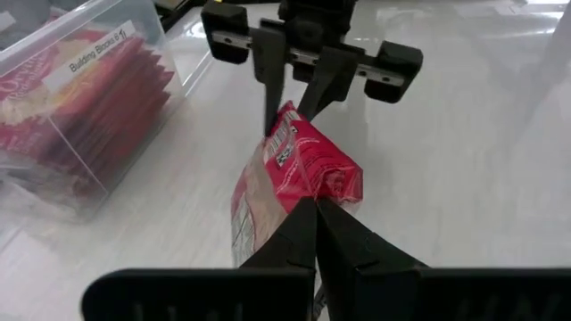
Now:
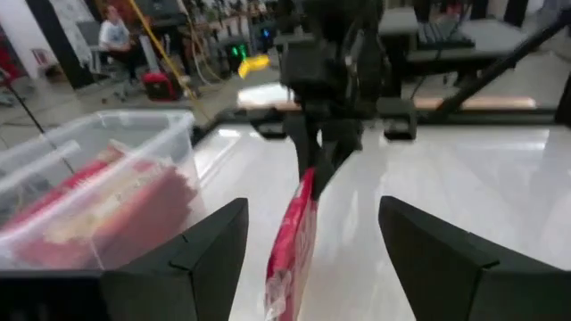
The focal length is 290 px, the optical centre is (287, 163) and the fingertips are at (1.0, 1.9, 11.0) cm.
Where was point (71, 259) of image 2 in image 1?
[32, 141]
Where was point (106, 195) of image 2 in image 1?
[56, 65]
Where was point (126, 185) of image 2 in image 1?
[79, 54]
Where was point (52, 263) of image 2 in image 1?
[11, 147]
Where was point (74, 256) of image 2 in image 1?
[34, 137]
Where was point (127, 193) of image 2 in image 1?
[83, 63]
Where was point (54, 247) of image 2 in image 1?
[11, 129]
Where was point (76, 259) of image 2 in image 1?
[36, 140]
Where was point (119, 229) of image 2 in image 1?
[84, 107]
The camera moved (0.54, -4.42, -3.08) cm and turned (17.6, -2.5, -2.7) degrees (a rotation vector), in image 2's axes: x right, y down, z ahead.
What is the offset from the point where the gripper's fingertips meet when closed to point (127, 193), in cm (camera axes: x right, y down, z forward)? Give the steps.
In image 1: (83, 63)
Lens distortion: small
Corrected for the turn = (83, 63) rotated by (-17.6, 2.5, 2.7) degrees = (115, 149)
Shift in y = 149 - 193 = -44 px
Pixels from centre = 149 - 163 = -14 px
Depth = (focal length × move down - pixels from centre × move ahead) / shift = (290 × (-4.42) - (-14) × (-3.08)) / (-44) = (-1281.8 - 43.12) / (-44) = -1324.92 / (-44) = 30.1 cm
Right of the camera ≈ -16.9 cm
Down from the camera ≈ 3.1 cm
Offset = (right, down, depth) - fingertips = (-16.9, 3.1, 30.1) - (1.0, 1.9, 11.0) = (-17.9, 1.2, 19.1) cm
Between the fingers? no
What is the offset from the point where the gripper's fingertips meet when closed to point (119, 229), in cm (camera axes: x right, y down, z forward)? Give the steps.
In image 1: (84, 107)
Lens distortion: small
Corrected for the turn = (84, 107) rotated by (-17.6, 2.5, 2.7) degrees = (106, 188)
Shift in y = 188 - 229 = -41 px
Pixels from centre = 188 - 163 = 25 px
Depth = (focal length × move down - pixels from centre × move ahead) / shift = (290 × (-4.42) - 25 × (-3.08)) / (-41) = (-1281.8 - (-77)) / (-41) = -1204.8 / (-41) = 29.4 cm
Right of the camera ≈ -17.3 cm
Down from the camera ≈ 6.8 cm
Offset = (right, down, depth) - fingertips = (-17.3, 6.8, 29.4) - (1.0, 1.9, 11.0) = (-18.3, 4.9, 18.4) cm
Between the fingers? no
